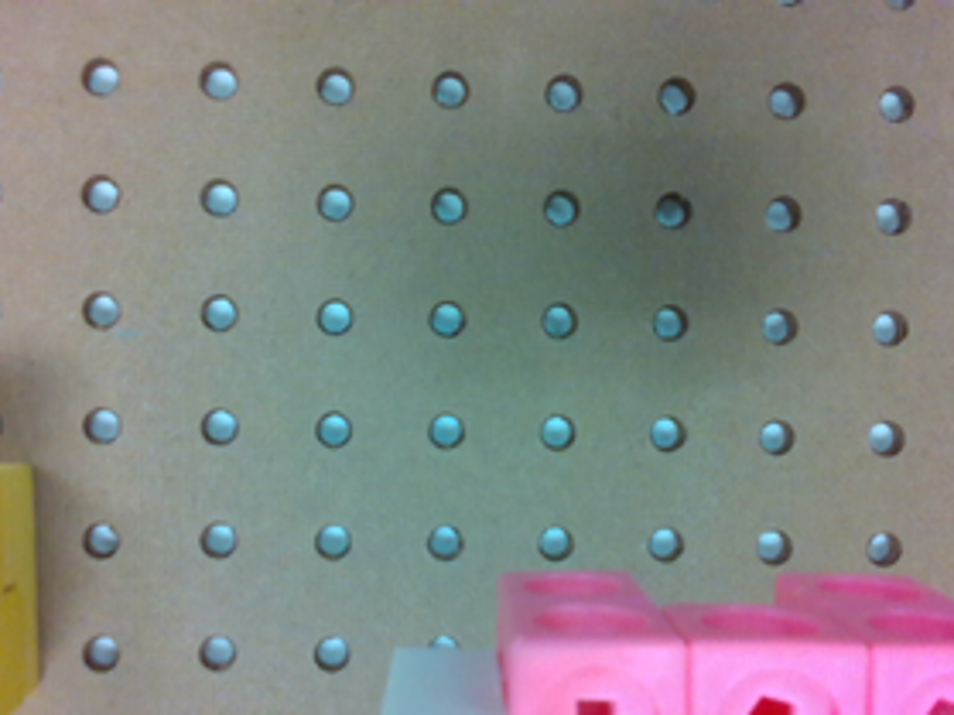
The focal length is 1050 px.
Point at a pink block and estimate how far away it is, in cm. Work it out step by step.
Location: (777, 675)
Endpoints: (692, 711), (863, 711)
Span in pixels = 863 - 692 = 171 px
Real span: about 1.8 cm
Depth = focal length * real span / span in pixels = 1050 * 1.8 / 171 = 11.1 cm
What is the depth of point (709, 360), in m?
0.240
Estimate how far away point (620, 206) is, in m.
0.238
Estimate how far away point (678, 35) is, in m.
0.237
